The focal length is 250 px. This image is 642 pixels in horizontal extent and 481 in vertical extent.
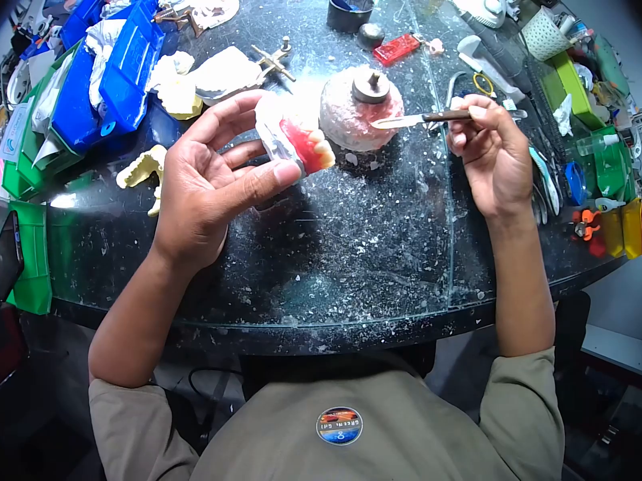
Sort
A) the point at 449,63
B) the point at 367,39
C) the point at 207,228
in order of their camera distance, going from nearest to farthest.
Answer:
the point at 207,228 → the point at 367,39 → the point at 449,63

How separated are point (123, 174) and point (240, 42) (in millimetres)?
201

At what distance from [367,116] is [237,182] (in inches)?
4.47

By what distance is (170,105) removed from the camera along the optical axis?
0.615 feet

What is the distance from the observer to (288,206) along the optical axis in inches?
8.75

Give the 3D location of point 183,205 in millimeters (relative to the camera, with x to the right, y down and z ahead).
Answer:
(-83, -21, 131)

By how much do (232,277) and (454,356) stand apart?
134.8 cm

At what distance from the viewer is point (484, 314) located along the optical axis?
0.803ft

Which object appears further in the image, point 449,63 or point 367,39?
point 449,63

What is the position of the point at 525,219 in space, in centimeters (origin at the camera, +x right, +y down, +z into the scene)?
(18.3, -1.7, 16.4)

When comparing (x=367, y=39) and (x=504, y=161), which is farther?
(x=367, y=39)

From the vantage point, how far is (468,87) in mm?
236

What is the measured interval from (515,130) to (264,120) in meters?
0.186

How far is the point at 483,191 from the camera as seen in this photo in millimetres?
193

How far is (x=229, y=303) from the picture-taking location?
0.726ft

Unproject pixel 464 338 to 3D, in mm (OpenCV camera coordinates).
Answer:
(764, 526, 1081)

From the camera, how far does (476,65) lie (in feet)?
0.740

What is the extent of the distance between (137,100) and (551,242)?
1.934ft

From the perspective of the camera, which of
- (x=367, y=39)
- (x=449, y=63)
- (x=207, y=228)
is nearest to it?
(x=207, y=228)

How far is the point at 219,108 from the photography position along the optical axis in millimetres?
145

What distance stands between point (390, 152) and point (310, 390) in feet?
0.967

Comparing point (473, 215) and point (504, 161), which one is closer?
point (504, 161)

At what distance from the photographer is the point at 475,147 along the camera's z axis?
200 mm
